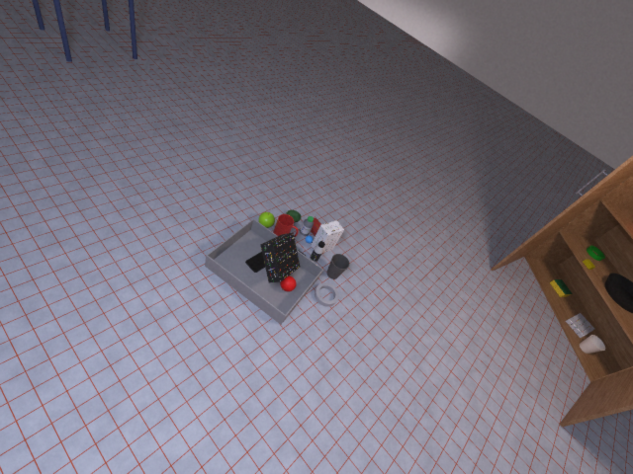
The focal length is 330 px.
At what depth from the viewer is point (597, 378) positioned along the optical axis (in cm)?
162.0

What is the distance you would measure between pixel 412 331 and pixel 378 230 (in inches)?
23.64

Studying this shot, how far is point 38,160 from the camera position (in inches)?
56.30

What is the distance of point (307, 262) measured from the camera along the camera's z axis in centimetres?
148.3

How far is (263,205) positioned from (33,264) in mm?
936

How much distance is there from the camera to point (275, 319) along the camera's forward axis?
51.36 inches

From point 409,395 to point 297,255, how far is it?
0.725 meters

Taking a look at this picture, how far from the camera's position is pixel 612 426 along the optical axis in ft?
4.980

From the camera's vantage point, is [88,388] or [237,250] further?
[237,250]

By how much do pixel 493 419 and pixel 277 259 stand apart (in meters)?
1.093

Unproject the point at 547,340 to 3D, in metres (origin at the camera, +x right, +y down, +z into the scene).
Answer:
(1.220, 0.546, 1.741)

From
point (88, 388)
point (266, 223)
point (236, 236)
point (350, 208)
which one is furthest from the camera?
point (350, 208)

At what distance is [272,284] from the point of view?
1.408 m

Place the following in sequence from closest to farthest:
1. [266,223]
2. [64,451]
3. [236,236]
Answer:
[64,451] → [236,236] → [266,223]

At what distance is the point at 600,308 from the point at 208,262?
220.9 cm

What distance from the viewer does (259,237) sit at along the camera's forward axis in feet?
5.088

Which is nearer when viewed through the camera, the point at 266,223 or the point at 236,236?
the point at 236,236

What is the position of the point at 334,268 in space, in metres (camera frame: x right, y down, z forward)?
(0.081, 0.139, 1.465)

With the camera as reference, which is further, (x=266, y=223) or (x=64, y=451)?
(x=266, y=223)

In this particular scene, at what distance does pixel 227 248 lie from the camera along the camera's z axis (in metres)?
1.454

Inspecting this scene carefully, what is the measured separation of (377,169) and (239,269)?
1.296 metres

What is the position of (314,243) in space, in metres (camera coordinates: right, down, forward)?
(-0.012, 0.031, 1.598)

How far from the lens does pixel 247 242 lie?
1.510 meters
